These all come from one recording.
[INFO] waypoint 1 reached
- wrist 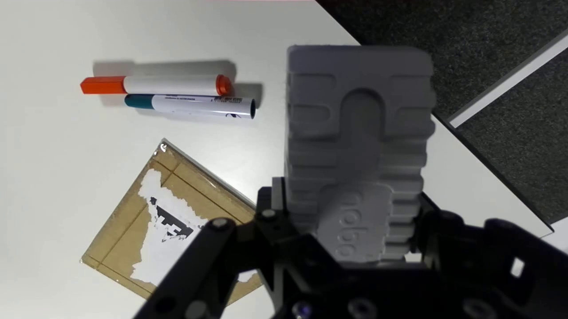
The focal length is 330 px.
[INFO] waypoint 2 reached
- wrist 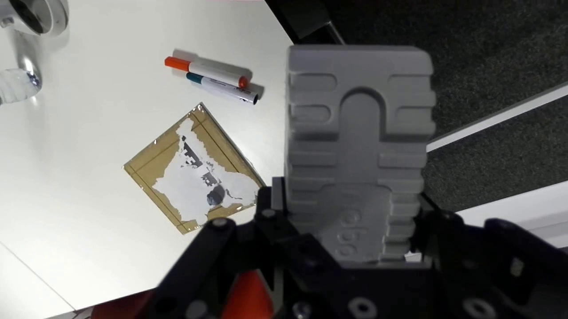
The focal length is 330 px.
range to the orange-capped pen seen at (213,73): 46.2 centimeters
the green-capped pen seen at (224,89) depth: 46.4 centimeters
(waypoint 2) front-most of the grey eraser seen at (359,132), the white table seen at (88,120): The grey eraser
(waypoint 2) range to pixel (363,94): 12.4 centimeters
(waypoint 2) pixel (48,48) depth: 57.2 centimeters
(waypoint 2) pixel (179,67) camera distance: 47.6 centimeters
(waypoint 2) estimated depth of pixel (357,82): 12.2 centimeters
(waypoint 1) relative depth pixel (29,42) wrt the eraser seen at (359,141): 15.6 centimeters
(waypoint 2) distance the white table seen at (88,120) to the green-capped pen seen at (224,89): 33.9 centimeters
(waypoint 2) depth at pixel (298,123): 12.5 centimeters
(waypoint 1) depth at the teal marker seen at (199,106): 26.4 centimeters
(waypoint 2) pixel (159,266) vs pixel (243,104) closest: Pixel (243,104)
